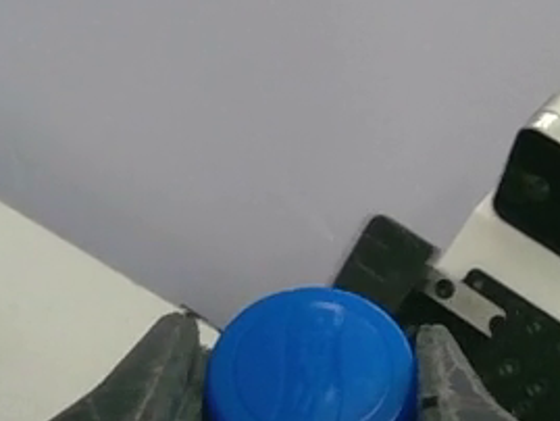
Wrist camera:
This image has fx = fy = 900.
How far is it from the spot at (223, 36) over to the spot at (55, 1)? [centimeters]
13.7
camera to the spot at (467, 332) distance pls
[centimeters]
26.5
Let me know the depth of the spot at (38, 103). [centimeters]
77.9
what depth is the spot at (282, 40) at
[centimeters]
73.3
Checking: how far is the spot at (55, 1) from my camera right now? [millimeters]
739
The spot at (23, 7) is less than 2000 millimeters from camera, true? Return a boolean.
True
